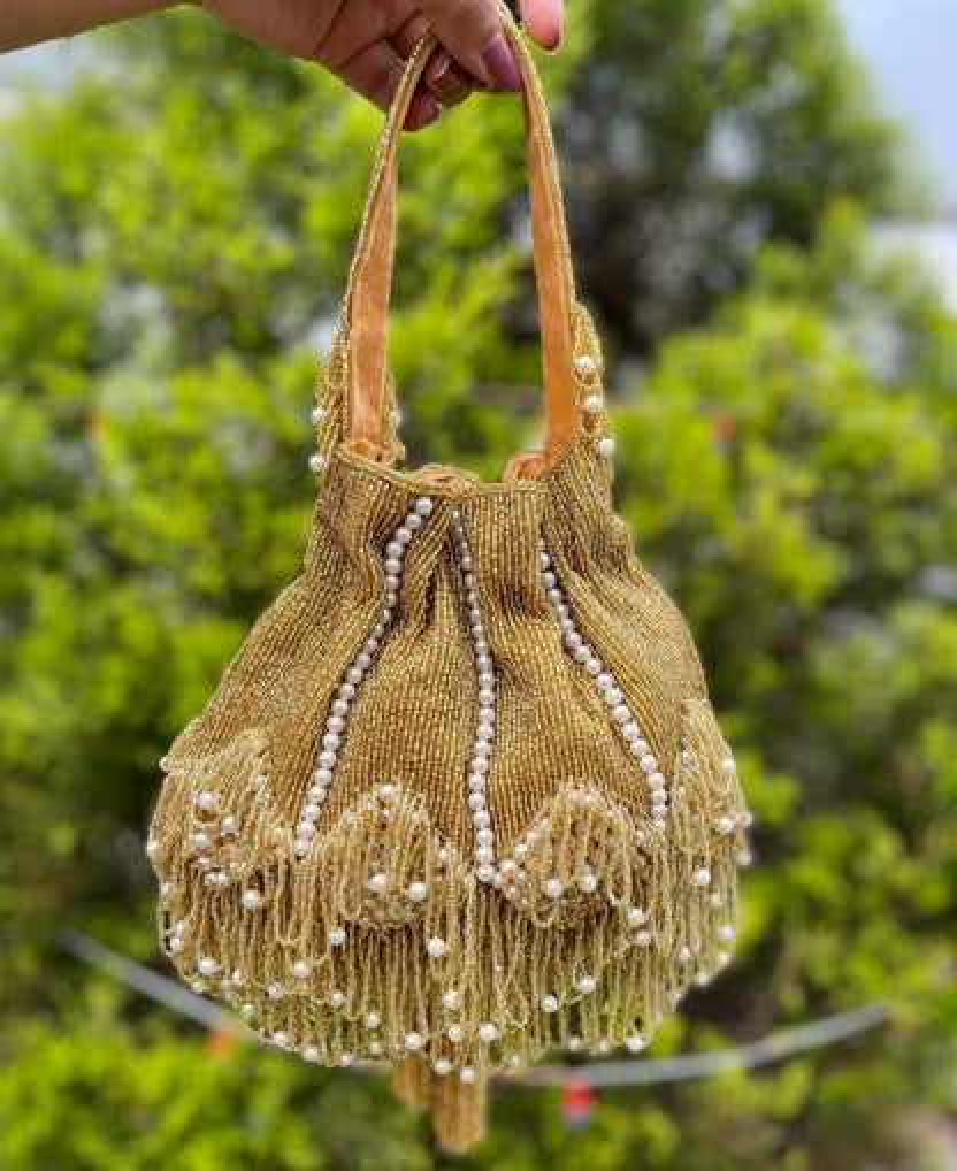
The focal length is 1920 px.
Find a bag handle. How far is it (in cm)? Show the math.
Location: (383, 263)
Endpoints: (387, 456), (511, 19)
Span in pixels = √((511 - 387)² + (456 - 19)²) = 454 px
Real span ≈ 13.4 cm
Depth = focal length · real span / span in pixels = 1920 · 13.4 / 454 = 56.7 cm
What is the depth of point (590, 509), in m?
0.568
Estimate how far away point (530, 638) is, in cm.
55.4
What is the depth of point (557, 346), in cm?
57.0
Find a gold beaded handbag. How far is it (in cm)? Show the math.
Location: (452, 737)
Endpoints: (442, 1142), (507, 19)
Span in pixels = √((507 - 442)² + (1142 - 19)²) = 1125 px
Real span ≈ 32.3 cm
Depth = focal length · real span / span in pixels = 1920 · 32.3 / 1125 = 55.1 cm
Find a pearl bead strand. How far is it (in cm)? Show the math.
Location: (484, 712)
Endpoints: (456, 509), (488, 882)
Span in pixels = √((488 - 456)² + (882 - 509)²) = 374 px
Real span ≈ 10.5 cm
Depth = focal length · real span / span in pixels = 1920 · 10.5 / 374 = 53.9 cm
